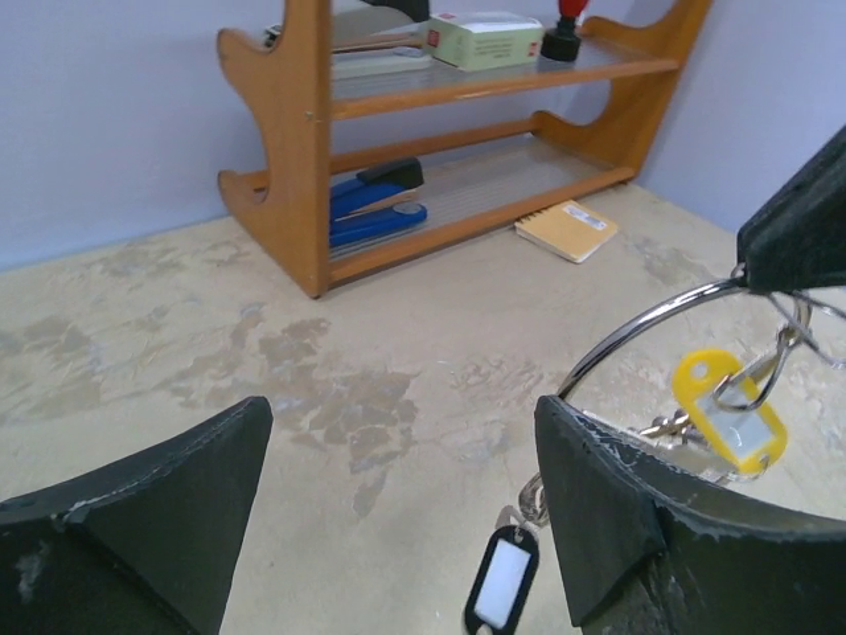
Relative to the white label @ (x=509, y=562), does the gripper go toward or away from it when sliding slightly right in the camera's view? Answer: toward
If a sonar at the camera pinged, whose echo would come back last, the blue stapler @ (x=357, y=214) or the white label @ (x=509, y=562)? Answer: the blue stapler
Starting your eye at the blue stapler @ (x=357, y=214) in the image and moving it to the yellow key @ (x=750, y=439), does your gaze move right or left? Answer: right
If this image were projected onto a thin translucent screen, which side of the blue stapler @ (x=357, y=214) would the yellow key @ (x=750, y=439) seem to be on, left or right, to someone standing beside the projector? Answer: right
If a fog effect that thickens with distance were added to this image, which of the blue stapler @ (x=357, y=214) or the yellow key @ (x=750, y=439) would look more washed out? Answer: the blue stapler
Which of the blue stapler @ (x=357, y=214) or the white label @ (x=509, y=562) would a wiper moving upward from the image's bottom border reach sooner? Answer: the white label
